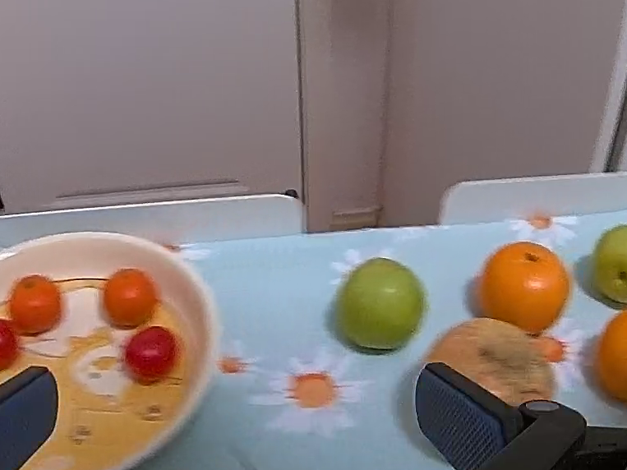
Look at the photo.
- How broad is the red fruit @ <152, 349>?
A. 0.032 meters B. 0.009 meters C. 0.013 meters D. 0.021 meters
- A
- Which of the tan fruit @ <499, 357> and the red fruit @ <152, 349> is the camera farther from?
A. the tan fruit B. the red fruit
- B
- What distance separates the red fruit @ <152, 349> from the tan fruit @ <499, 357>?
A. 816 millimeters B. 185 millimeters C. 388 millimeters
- B
